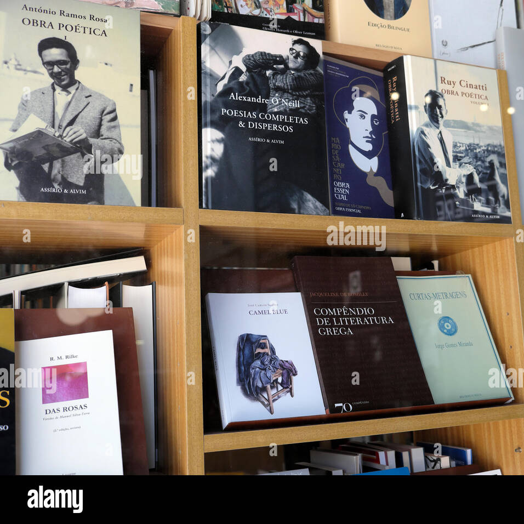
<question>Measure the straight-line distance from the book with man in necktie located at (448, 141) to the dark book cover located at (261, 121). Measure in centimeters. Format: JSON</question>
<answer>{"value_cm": 25.1}</answer>
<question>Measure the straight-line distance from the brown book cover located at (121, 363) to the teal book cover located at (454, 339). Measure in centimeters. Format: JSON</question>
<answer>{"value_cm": 41.4}</answer>
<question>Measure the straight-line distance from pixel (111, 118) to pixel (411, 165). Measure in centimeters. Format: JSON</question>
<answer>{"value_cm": 37.5}</answer>
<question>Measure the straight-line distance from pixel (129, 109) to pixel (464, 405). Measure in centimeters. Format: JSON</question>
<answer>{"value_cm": 53.1}</answer>
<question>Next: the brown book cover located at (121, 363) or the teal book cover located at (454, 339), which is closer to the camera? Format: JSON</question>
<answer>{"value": "brown book cover"}</answer>
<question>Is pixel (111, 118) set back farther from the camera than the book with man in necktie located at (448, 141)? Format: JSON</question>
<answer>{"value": false}</answer>
